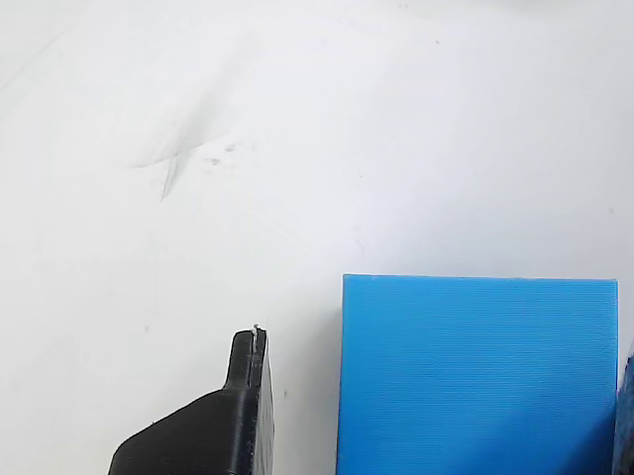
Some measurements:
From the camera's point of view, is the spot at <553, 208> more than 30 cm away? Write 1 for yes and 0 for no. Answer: 0
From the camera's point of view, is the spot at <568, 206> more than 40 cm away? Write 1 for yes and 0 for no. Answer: 0
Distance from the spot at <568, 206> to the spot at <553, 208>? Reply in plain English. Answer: roughly 0.4 cm
